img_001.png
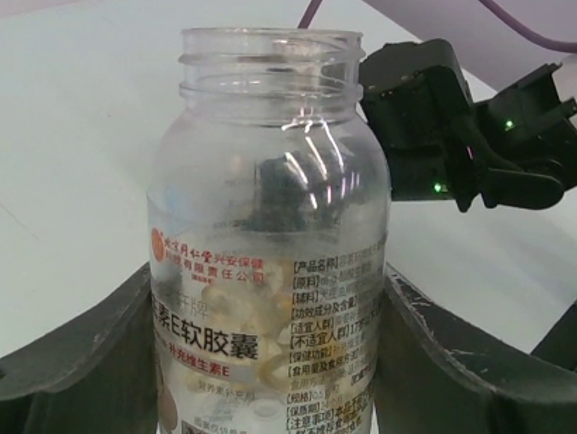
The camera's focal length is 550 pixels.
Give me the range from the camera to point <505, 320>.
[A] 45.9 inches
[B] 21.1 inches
[B]
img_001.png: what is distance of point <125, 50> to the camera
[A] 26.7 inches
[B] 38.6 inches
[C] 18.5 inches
[A]
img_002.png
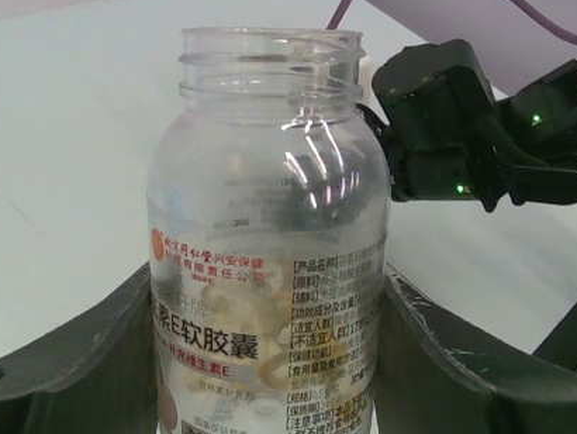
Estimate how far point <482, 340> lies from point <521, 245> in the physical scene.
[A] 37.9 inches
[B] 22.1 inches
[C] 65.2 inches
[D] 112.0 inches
[B]
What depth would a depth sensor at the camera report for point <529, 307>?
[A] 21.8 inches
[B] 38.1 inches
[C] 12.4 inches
[A]
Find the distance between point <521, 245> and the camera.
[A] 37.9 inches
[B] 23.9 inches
[B]
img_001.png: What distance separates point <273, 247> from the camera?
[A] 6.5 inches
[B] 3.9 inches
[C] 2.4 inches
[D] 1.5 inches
[B]
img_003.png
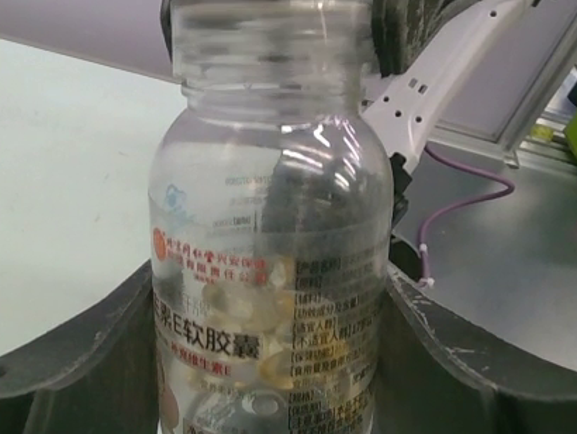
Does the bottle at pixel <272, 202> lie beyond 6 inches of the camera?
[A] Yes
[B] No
[B]
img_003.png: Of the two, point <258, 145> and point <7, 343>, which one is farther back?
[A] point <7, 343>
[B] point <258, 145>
[A]
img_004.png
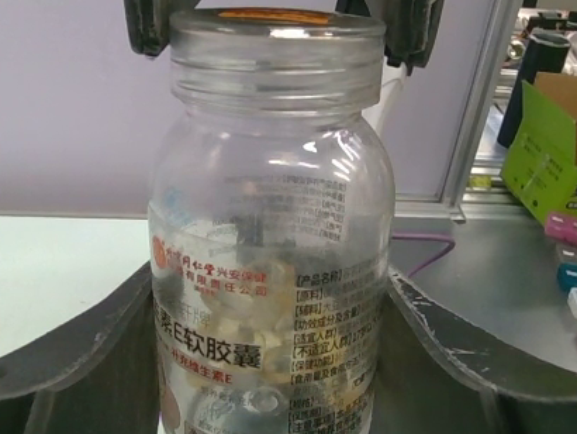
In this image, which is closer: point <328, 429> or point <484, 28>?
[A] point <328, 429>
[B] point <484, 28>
[A]
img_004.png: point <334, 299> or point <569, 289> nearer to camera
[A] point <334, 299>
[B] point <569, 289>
[A]
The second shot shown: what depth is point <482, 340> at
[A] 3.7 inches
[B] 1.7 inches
[A]
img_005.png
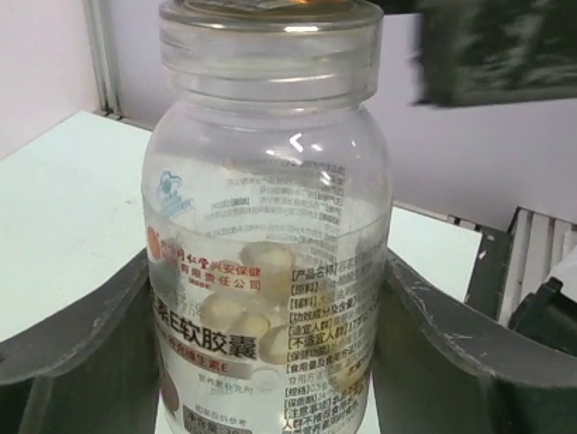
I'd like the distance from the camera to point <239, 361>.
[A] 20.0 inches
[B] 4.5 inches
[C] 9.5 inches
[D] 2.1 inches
[B]
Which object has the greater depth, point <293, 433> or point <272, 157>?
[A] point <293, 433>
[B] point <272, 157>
[A]
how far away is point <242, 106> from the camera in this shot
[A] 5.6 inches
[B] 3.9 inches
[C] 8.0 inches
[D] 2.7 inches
[B]
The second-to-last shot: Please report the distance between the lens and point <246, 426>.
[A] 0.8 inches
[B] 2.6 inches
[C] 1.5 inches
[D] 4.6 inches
[D]
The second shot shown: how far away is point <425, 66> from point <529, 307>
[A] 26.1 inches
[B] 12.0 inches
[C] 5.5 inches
[B]
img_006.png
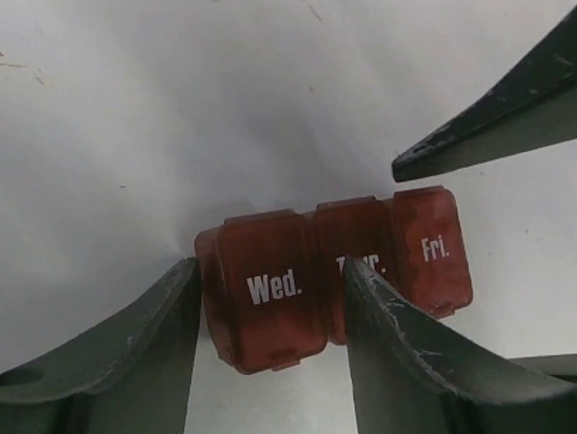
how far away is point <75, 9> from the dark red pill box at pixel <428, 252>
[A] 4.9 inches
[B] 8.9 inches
[A]
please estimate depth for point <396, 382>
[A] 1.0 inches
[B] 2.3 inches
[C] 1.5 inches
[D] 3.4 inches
[D]
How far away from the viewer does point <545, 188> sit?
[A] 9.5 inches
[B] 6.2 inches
[A]
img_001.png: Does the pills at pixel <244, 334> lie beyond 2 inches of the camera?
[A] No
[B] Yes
[B]
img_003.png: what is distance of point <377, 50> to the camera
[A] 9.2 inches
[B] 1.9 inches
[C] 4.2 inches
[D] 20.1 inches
[C]
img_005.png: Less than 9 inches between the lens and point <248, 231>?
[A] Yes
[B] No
[A]
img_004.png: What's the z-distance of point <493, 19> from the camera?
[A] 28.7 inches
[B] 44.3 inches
[A]
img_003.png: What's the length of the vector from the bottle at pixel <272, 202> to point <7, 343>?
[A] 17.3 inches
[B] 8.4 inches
[A]
